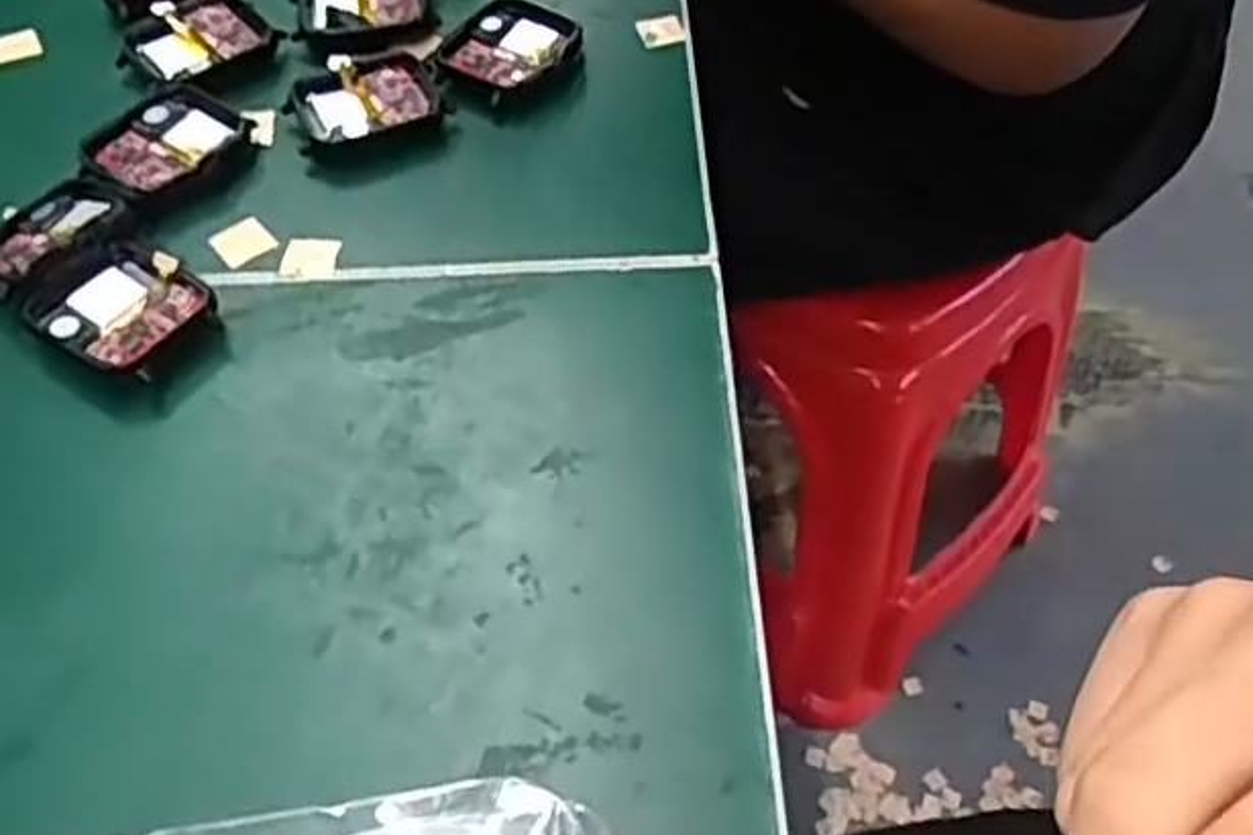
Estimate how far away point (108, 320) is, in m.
0.321
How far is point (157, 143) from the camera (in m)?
0.366
